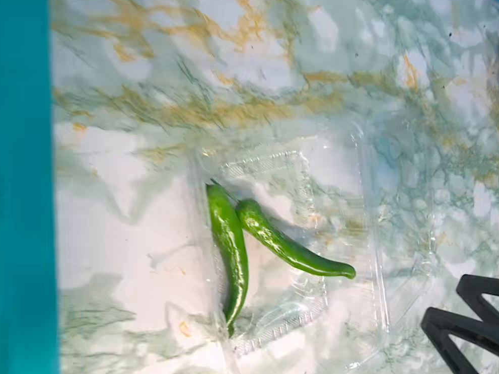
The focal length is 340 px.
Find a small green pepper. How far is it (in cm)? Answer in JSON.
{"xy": [291, 251], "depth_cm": 26.9}
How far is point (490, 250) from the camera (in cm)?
46.8
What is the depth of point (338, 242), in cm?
31.5
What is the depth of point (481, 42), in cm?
42.1
